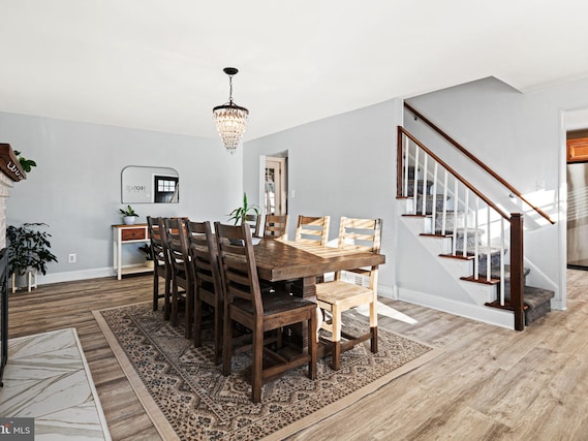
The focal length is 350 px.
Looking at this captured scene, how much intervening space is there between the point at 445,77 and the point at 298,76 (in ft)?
4.76

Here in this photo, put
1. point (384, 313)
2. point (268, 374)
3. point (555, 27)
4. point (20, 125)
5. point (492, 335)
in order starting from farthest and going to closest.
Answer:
point (20, 125)
point (384, 313)
point (492, 335)
point (555, 27)
point (268, 374)

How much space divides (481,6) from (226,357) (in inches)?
107

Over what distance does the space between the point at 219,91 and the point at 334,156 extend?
1825mm

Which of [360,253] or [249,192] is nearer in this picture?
[360,253]

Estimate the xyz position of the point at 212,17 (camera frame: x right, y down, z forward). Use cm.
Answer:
(-54, -135, 230)

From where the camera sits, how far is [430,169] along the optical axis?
479 centimetres

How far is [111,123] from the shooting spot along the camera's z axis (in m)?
5.21

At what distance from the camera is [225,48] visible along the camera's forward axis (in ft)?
9.04

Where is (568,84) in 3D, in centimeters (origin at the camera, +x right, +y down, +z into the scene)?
(277, -137, 349)

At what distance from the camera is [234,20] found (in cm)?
234

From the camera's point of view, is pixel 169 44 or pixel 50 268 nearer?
pixel 169 44

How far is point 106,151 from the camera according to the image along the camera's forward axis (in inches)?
210

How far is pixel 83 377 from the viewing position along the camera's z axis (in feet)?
7.34

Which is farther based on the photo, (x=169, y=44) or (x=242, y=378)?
(x=169, y=44)

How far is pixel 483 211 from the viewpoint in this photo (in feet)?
14.2

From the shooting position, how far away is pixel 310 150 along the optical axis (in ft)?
17.3

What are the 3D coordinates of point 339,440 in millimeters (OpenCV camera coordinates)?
(215, 1038, 1637)

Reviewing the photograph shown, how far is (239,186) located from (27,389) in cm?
496

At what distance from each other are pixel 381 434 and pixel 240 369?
3.36ft

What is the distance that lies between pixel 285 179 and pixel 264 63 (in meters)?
4.37

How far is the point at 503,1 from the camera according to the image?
211cm

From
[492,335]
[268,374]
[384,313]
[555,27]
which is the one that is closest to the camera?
[268,374]
